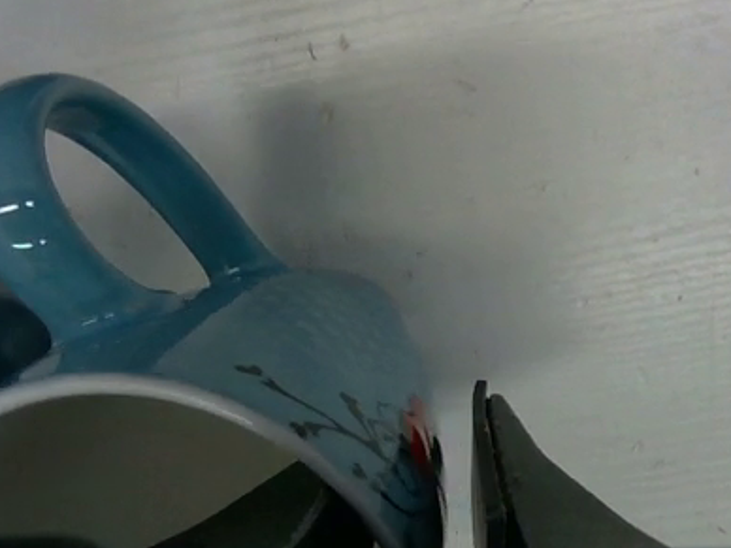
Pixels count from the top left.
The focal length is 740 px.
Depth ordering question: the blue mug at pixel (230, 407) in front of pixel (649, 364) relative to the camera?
yes

